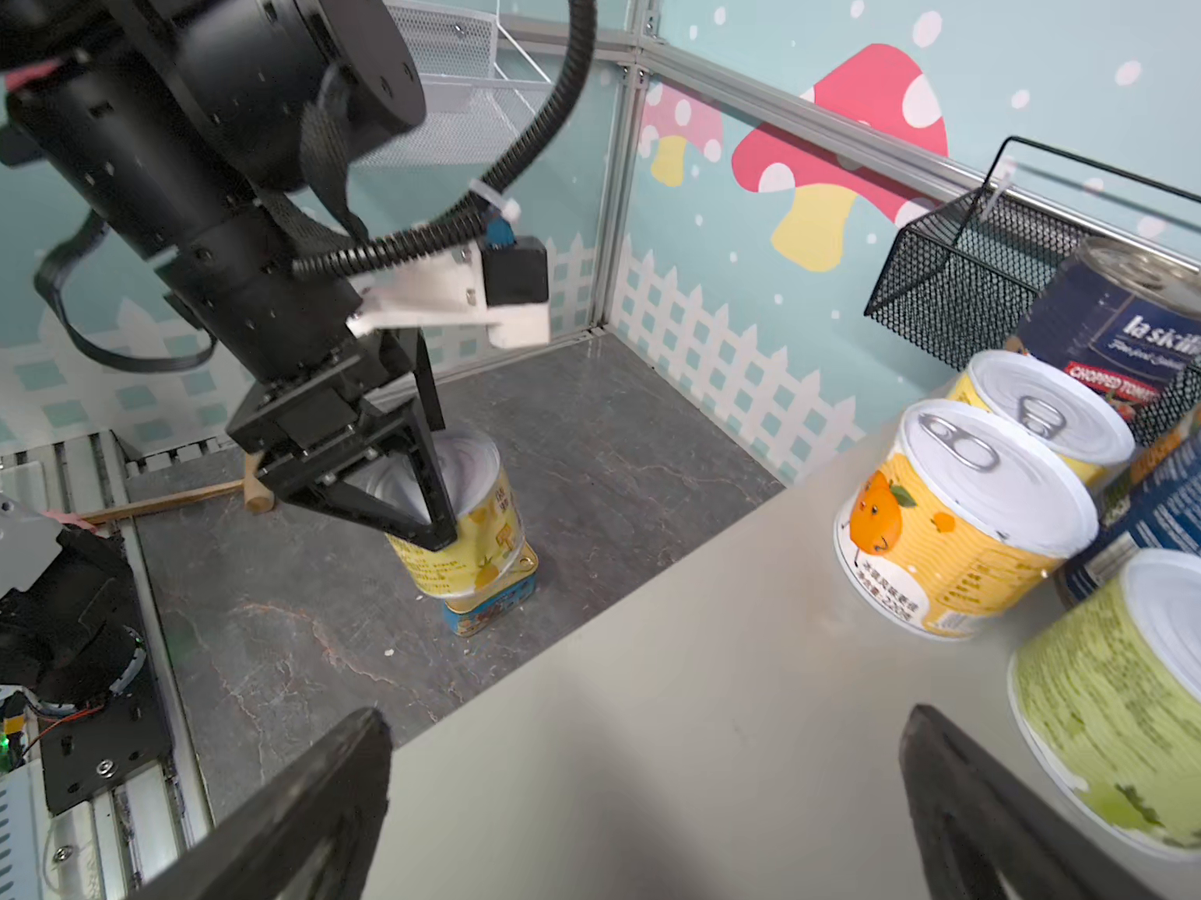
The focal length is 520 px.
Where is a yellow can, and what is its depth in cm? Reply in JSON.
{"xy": [970, 513], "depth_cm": 18.1}
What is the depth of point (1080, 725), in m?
0.177
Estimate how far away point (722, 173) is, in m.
0.756
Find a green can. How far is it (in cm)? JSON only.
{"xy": [1199, 717], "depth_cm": 14.9}
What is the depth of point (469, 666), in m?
0.517
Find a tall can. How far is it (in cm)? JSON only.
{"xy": [1126, 313], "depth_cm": 25.2}
